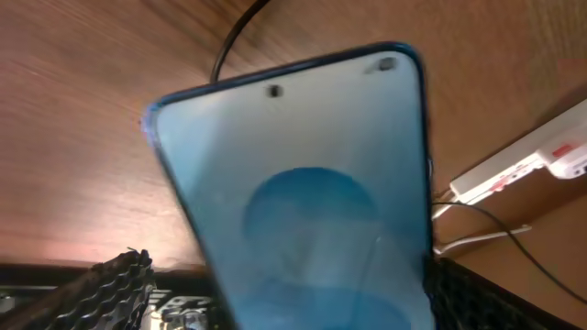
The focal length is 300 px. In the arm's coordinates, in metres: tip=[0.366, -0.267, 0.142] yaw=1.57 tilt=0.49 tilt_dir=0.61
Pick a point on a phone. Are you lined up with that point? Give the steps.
Phone: pixel (303, 183)
Where the gripper would land: (282, 244)
Gap right in the image: about 0.009 m
Gap up in the image: about 0.021 m
Image right, in the arm's axes = (cos(yaw), sin(yaw)) = (cos(1.57), sin(1.57)) = (0.001, 1.000)
Image up, in the arm's axes = (-sin(yaw), cos(yaw)) = (-1.000, 0.001)
Move = gap right * image right + gap up * image up = 0.009 * (0.001, 1.000) + 0.021 * (-1.000, 0.001) = (-0.021, 0.009) m
Goal = tip + move = (0.366, -0.267) + (-0.021, 0.009) = (0.345, -0.258) m
Length of the move = sqrt((-0.021)^2 + 0.009^2) = 0.023 m
Lined up (within 0.02 m)? 0.023 >= 0.02, so no
